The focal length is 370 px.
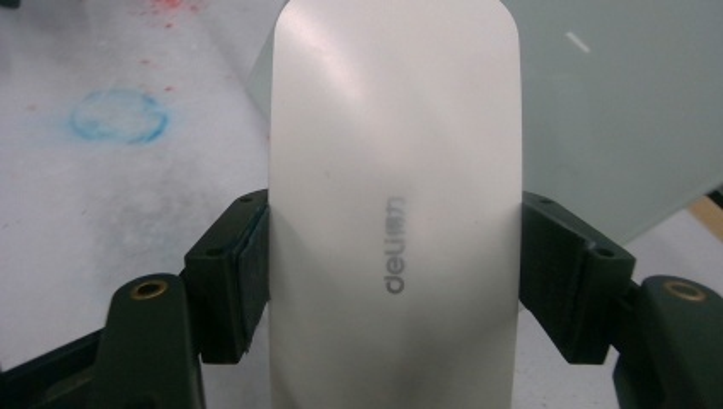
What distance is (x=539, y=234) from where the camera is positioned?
3.31 inches

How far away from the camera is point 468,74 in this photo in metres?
0.089

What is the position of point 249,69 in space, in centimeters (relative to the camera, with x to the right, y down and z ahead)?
(-8.2, -10.0, 27.2)

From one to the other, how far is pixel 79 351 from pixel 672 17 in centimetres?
17.5

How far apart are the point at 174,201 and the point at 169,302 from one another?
0.151 meters

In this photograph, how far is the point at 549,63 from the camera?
0.460 feet

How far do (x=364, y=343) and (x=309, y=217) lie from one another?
33 mm

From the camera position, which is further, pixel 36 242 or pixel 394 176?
pixel 36 242

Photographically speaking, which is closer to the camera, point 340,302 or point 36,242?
point 340,302

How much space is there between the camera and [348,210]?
0.287 ft

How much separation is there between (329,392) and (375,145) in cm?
6.1

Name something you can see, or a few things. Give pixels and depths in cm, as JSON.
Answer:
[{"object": "white mouse", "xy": [393, 212], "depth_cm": 8.7}]

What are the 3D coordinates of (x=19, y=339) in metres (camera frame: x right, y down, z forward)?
(-0.133, 0.053, 0.144)

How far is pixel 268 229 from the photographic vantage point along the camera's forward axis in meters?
0.088

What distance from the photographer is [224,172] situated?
0.216 m

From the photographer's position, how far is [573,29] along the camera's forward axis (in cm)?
13.4

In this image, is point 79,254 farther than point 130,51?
No

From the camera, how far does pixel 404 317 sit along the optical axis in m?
0.088
